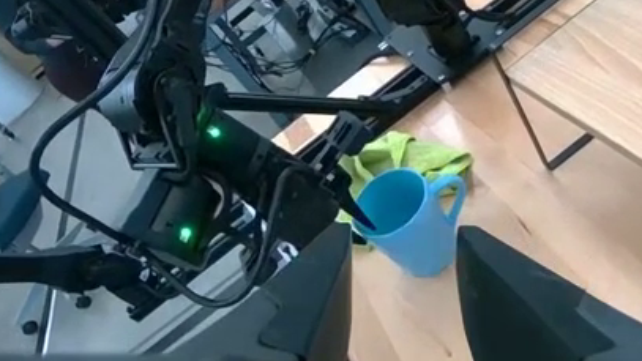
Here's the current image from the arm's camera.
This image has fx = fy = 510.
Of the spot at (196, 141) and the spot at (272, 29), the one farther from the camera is the spot at (272, 29).
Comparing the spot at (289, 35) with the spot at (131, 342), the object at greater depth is the spot at (289, 35).
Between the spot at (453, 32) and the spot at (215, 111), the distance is 0.42 m.
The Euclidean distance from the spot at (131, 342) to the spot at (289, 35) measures 1.73 m.
